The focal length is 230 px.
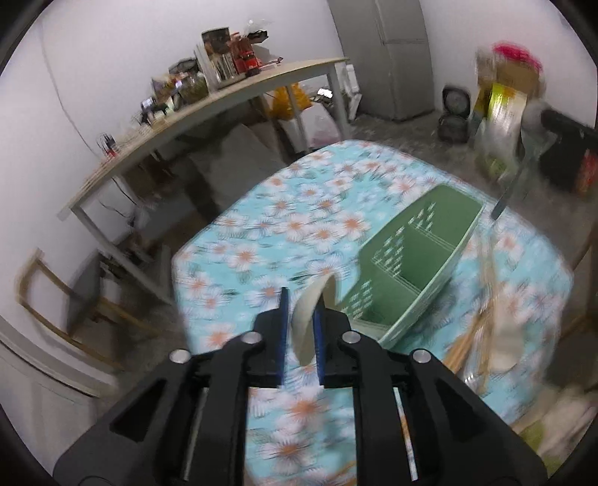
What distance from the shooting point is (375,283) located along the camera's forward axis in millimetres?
221

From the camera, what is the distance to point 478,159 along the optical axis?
3.418ft

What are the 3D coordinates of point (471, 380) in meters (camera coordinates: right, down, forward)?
(0.201, 0.167, 0.173)

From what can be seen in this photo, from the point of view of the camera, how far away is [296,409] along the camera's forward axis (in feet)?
0.702

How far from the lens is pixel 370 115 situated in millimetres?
1938

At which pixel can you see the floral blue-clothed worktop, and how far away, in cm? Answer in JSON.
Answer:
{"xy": [283, 224], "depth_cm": 43.0}

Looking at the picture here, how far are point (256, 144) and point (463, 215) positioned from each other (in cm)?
125.5

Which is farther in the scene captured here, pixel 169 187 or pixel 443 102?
pixel 443 102

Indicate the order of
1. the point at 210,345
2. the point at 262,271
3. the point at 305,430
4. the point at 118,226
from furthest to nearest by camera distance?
the point at 118,226
the point at 262,271
the point at 210,345
the point at 305,430

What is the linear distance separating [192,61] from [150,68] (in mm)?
399

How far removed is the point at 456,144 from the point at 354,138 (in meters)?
0.820

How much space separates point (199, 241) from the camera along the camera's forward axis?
46.3 cm

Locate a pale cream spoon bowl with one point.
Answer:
[308, 317]

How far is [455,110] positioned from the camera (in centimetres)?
124.3

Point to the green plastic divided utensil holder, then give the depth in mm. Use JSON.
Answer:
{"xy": [411, 257], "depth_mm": 241}

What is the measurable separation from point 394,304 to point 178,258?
1.423ft

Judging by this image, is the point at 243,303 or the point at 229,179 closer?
the point at 243,303

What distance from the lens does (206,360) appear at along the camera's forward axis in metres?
0.070

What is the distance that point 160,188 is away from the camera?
105.3cm

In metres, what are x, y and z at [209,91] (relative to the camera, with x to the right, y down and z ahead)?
(-0.443, -0.715, 0.893)
